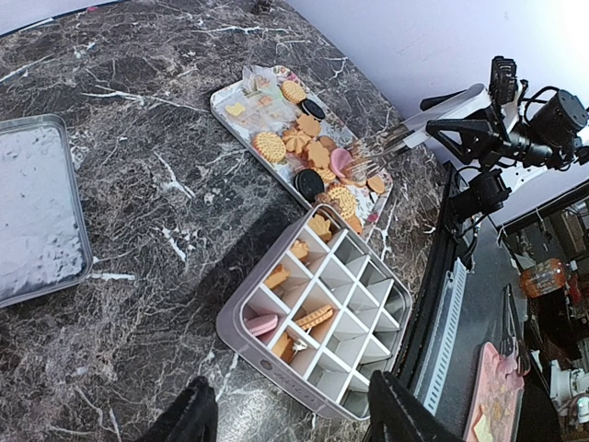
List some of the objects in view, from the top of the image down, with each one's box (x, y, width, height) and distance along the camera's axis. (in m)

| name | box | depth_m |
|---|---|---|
| white rectangular tray | [210, 65, 182, 176] | 0.501 |
| round golden cookie | [281, 80, 25, 24] | 0.498 |
| round golden cookie | [296, 114, 25, 24] | 0.471 |
| silver metal tray | [0, 115, 92, 193] | 0.223 |
| round golden cookie | [282, 128, 29, 28] | 0.430 |
| round golden cookie | [253, 132, 33, 31] | 0.410 |
| pink round cookie | [330, 148, 22, 30] | 0.469 |
| round golden cookie | [311, 168, 25, 15] | 0.448 |
| round golden cookie | [367, 176, 19, 18] | 0.525 |
| round golden cookie | [327, 183, 30, 36] | 0.435 |
| white divided organizer box | [216, 205, 195, 216] | 0.318 |
| round golden cookie | [345, 215, 18, 20] | 0.449 |
| plastic bottle | [520, 258, 47, 40] | 0.741 |
| round golden cookie | [295, 305, 38, 26] | 0.304 |
| pink round cookie | [245, 314, 33, 22] | 0.264 |
| pink tray | [464, 343, 60, 99] | 0.498 |

